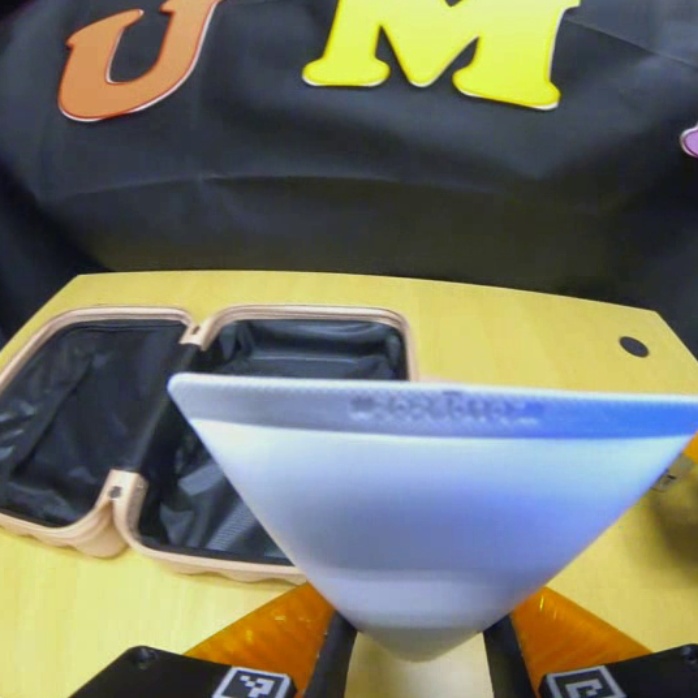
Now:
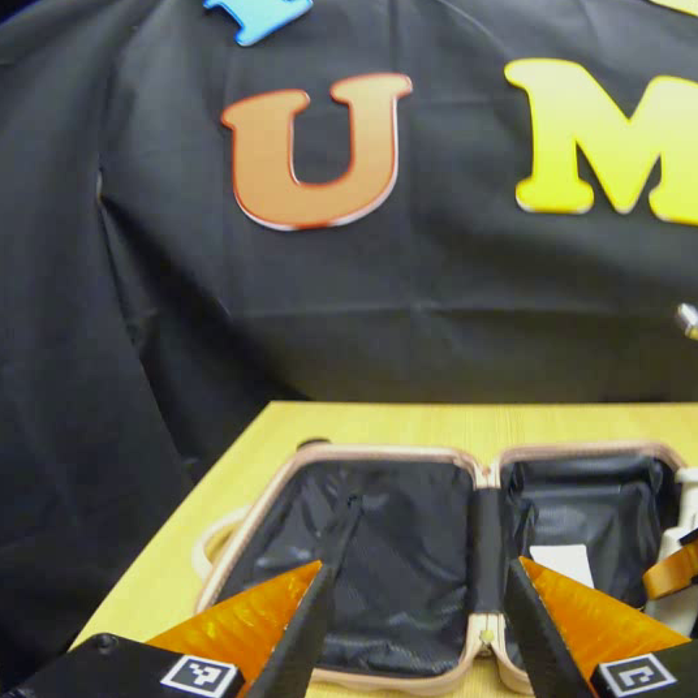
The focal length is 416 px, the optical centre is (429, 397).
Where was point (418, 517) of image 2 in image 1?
[136, 375]
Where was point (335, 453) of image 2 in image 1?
[89, 316]
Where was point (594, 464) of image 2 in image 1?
[324, 329]
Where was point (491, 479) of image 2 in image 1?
[197, 337]
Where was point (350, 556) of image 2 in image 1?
[65, 412]
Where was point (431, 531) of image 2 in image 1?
[139, 389]
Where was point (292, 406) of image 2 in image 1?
[92, 278]
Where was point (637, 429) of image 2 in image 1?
[414, 302]
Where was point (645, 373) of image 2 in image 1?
[432, 249]
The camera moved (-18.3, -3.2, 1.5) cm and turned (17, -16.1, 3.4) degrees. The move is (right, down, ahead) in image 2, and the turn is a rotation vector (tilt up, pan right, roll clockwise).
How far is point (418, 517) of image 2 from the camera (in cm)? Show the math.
Match in image 1: (136, 375)
Lens distortion: too large to triangulate
Estimated depth ≈ 39.5 cm
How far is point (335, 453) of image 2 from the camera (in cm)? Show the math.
Match in image 1: (89, 316)
Lens distortion: too large to triangulate
Estimated depth ≈ 47.5 cm
